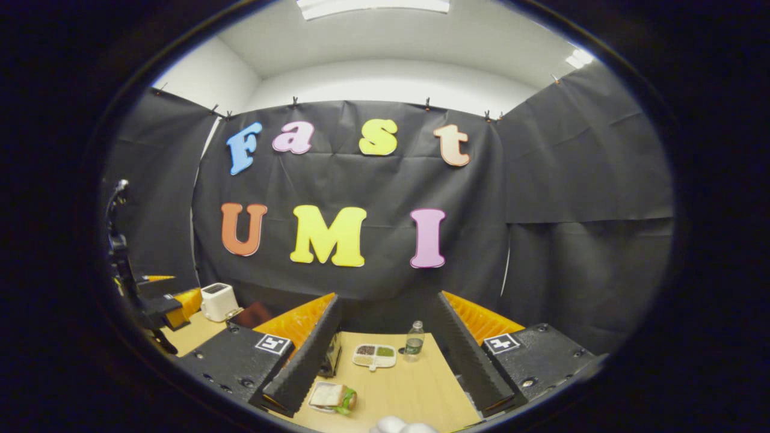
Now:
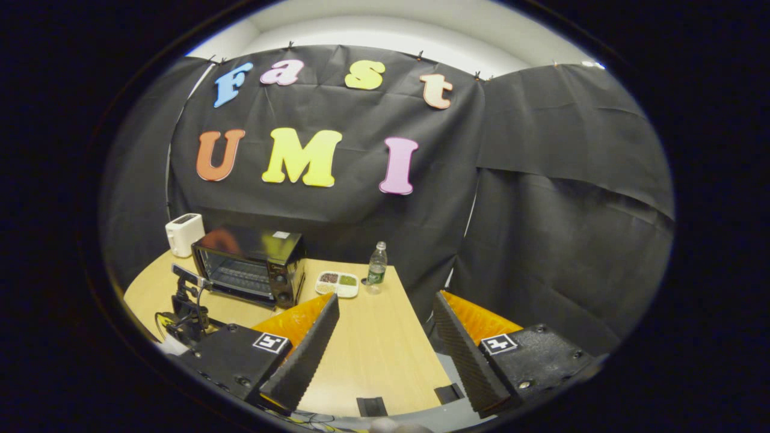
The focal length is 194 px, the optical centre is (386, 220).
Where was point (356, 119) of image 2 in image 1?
[378, 192]
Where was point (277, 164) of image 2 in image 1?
[304, 244]
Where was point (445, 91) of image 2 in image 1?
[461, 144]
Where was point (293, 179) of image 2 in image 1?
[322, 260]
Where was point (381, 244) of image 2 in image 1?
[418, 323]
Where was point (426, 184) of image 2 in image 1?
[457, 252]
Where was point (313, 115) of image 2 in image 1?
[333, 190]
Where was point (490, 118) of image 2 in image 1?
[510, 165]
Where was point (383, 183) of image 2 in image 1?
[414, 258]
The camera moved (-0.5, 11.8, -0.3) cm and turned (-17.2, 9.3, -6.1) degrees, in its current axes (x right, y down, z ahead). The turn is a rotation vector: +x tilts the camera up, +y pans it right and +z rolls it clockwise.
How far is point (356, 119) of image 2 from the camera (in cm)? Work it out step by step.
Same point in image 1: (378, 192)
Lens distortion: too large to triangulate
Estimated depth ≈ 74.2 cm
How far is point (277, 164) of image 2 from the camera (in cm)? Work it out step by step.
Same point in image 1: (304, 244)
Lens distortion: too large to triangulate
Estimated depth ≈ 72.5 cm
